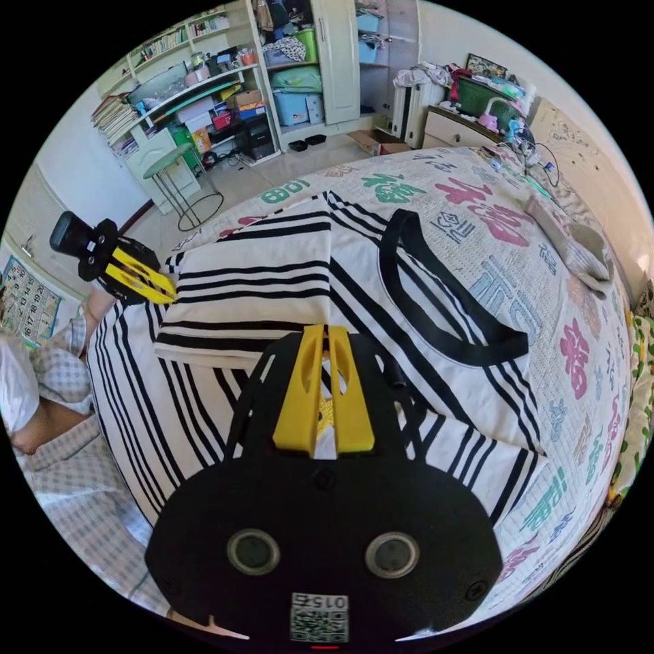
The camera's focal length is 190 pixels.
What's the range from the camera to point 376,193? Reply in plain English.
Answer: 242 millimeters, roughly.
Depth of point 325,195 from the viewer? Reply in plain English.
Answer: Roughly 219 millimeters.
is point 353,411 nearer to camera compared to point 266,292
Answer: yes
